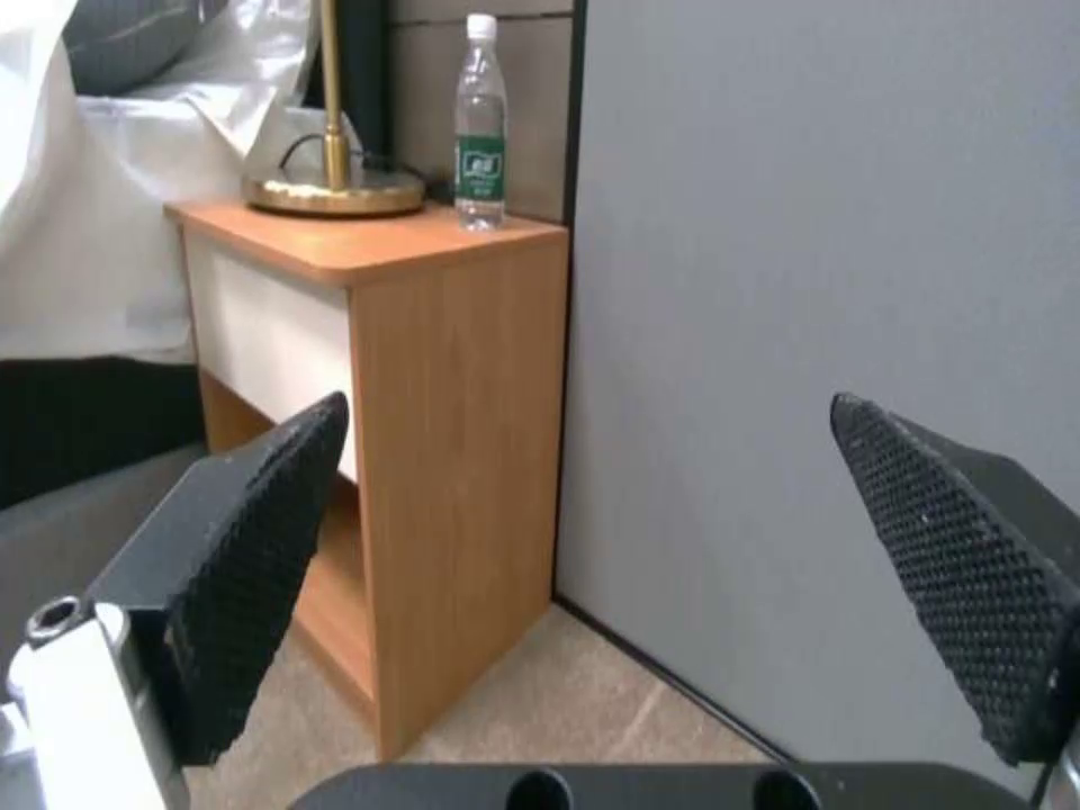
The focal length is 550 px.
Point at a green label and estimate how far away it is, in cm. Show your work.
Position in the image: (478, 153)
Opposite edges: (456, 168), (504, 168)
Size in the image = 504 − 456 = 48 px
True size ≈ 5.5 cm
Depth = focal length × true size ÷ size in the image = 550 × 5.5 ÷ 48 = 63.0 cm
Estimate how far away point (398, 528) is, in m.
0.565
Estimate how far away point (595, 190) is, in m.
0.647
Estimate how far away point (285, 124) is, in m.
0.766
